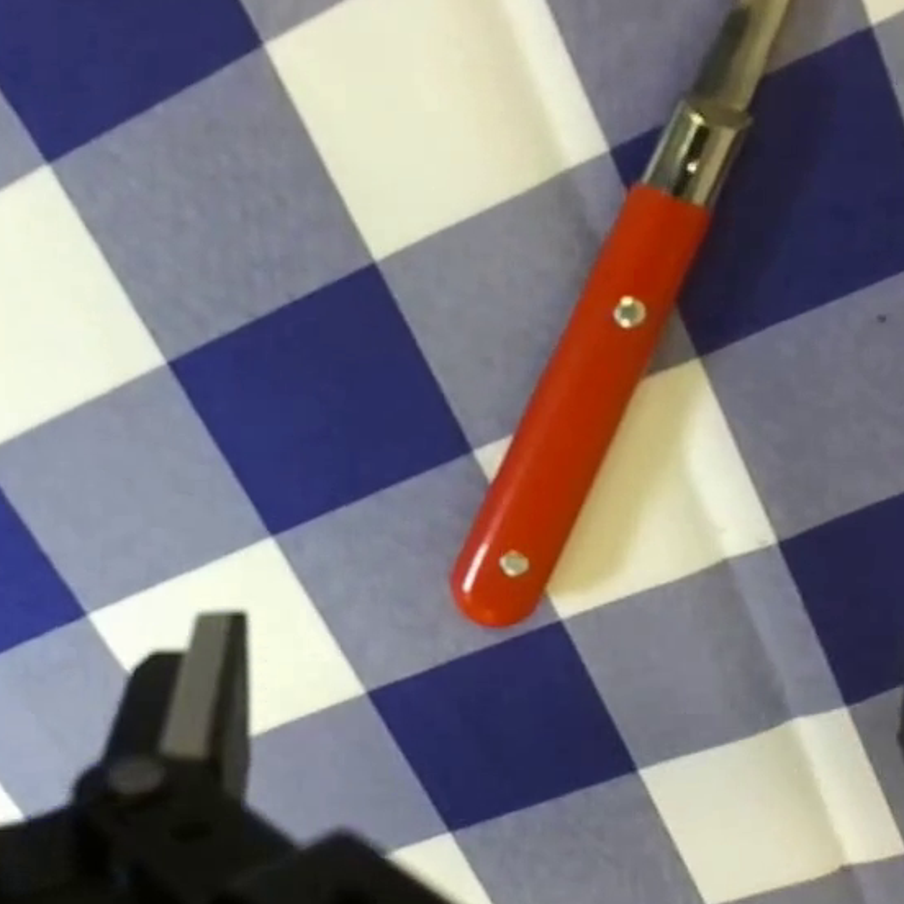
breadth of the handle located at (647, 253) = 1.6 centimeters
